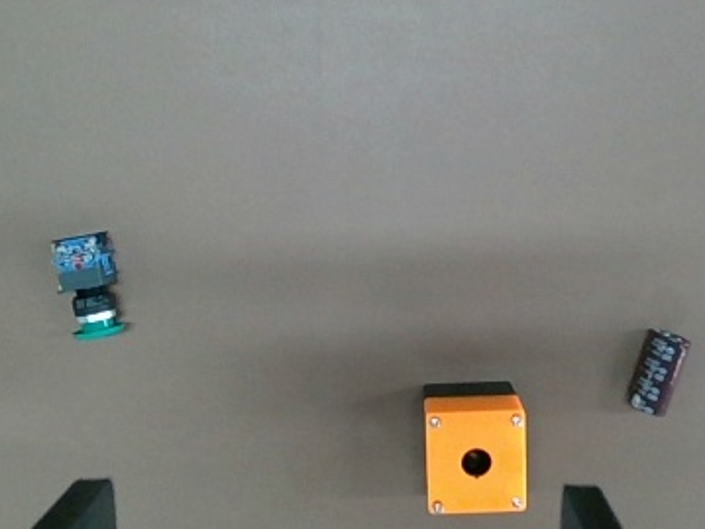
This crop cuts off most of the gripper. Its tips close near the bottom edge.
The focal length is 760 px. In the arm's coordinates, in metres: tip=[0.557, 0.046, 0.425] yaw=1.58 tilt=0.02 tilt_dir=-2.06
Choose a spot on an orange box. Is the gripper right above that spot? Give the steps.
Orange box: at (476, 419)
Spot straight below the gripper: (385, 244)
Gap right in the picture: about 0.067 m
Gap up in the picture: about -0.121 m
Picture right, in the arm's axes = (cos(yaw), sin(yaw)) = (cos(1.58), sin(1.58)) = (-0.009, 1.000)
Picture up, in the arm's axes = (-sin(yaw), cos(yaw)) = (-1.000, -0.009)
Move = gap right * picture right + gap up * picture up = 0.067 * (-0.009, 1.000) + (-0.121) * (-1.000, -0.009) = (0.120, 0.068) m
New position = tip + move = (0.557, 0.046) + (0.120, 0.068) = (0.677, 0.114) m
Distance to move = sqrt(0.120^2 + 0.068^2) = 0.138 m
Lined up (within 0.02 m)? 0.138 >= 0.02, so no
